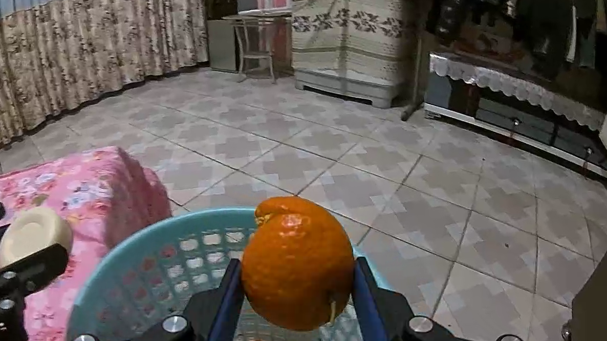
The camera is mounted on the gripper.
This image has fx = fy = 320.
1. Given that the basket seen at (131,272) won't move, must the orange peel go left or right to reach it?
Left
2. Assess: is the orange peel narrow enough for a finger spread of 2 cm?
No
3. Seen from the camera, does the orange peel appear closer or farther than the basket seen at (131,272)?
Closer
